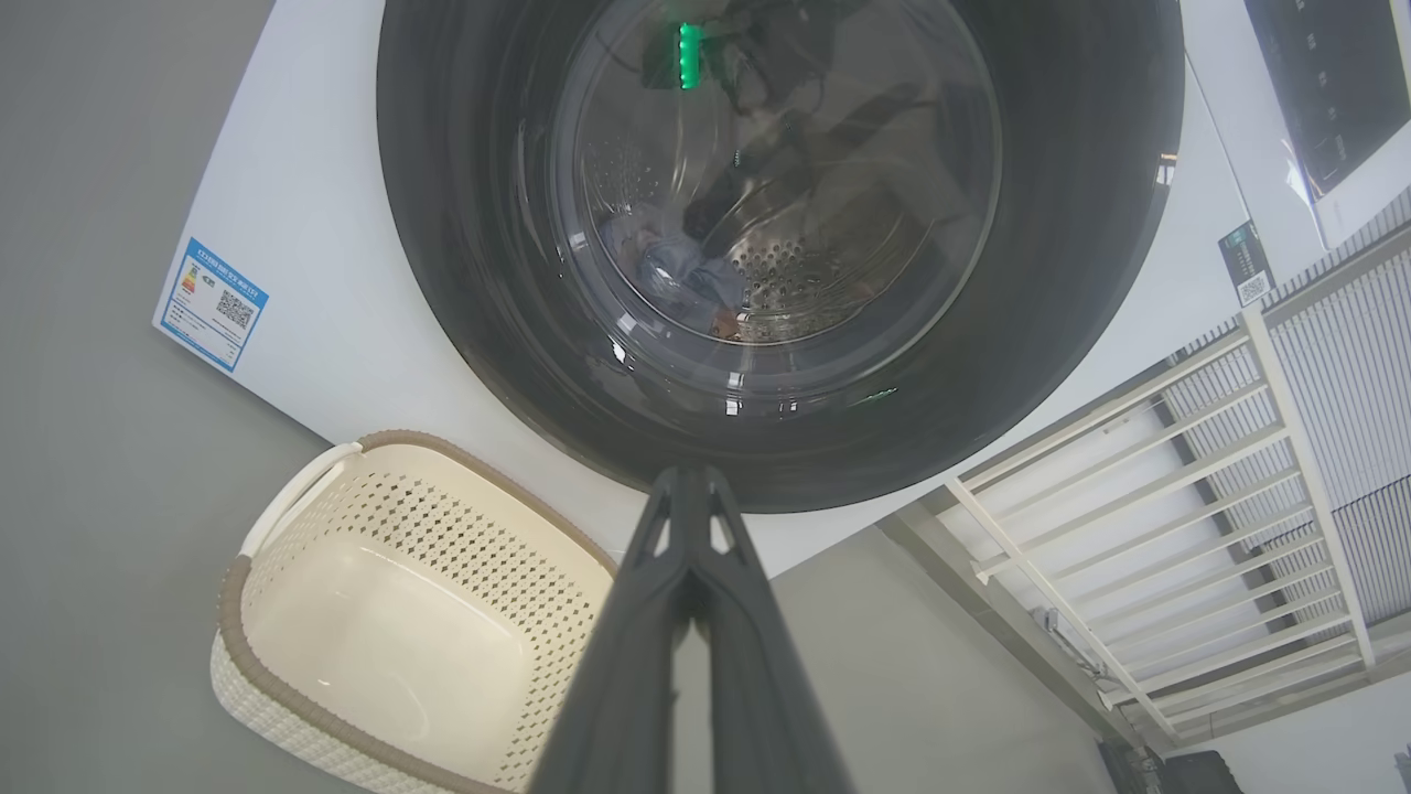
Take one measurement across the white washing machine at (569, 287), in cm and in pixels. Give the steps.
Real span ≈ 84.8 cm
Edge pixels: (162, 287), (1270, 287)
Span in the image = 1270 - 162 = 1108 px
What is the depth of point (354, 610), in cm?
46.4
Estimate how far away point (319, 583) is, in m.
0.454
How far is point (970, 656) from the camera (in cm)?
154.5
